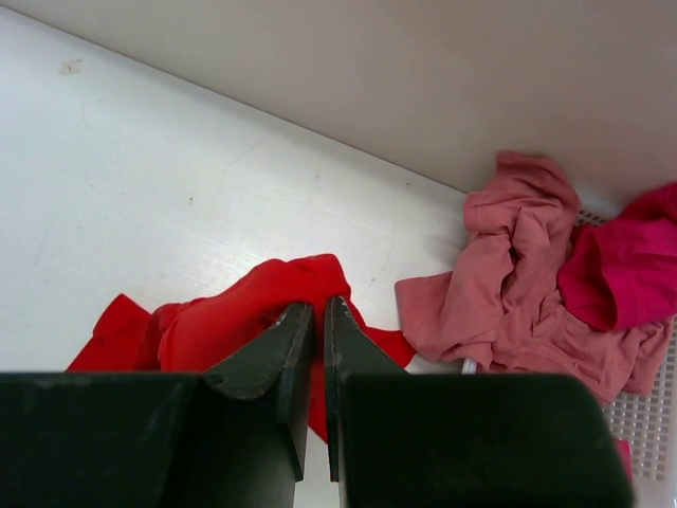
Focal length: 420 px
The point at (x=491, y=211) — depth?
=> 45.3 centimeters or so.
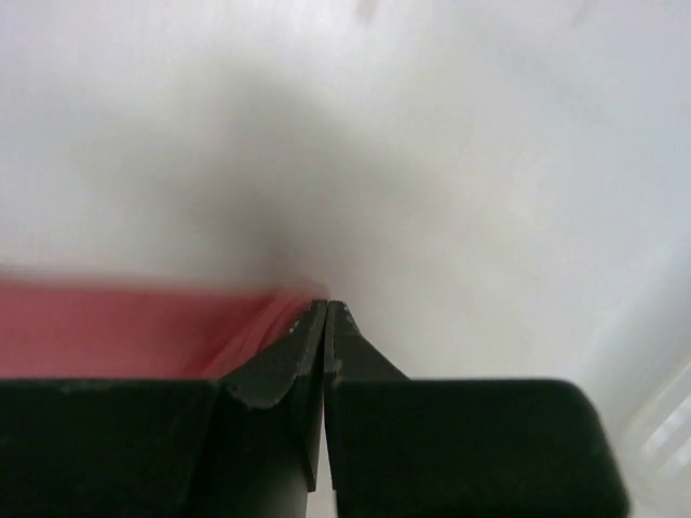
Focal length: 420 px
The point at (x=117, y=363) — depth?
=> 15.4 centimeters or so.
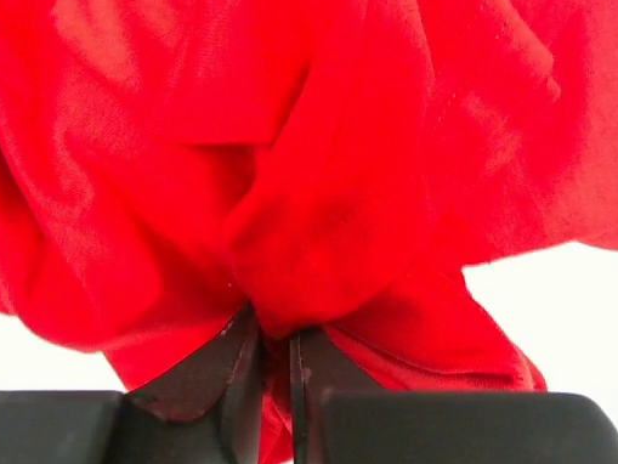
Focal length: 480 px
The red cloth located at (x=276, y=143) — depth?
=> 11.6 centimeters or so.
